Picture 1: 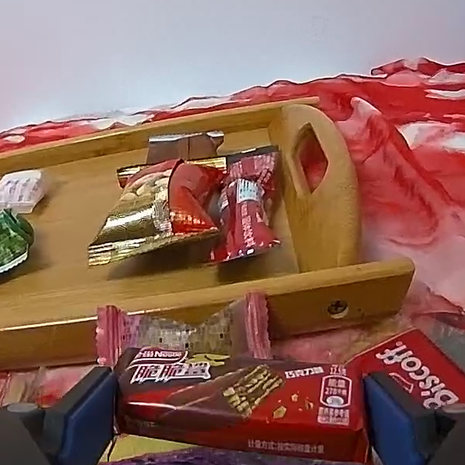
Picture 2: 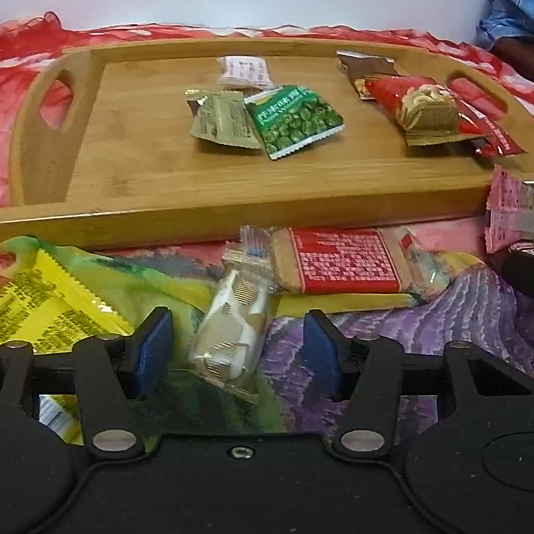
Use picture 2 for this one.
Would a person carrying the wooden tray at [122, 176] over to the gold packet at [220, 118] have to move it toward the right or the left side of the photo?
Right.

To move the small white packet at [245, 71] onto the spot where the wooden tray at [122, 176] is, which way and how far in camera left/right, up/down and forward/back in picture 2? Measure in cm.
6.7 centimeters left, 8.6 centimeters down, 7.9 centimeters back.

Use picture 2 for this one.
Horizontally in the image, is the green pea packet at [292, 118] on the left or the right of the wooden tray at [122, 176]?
Right.

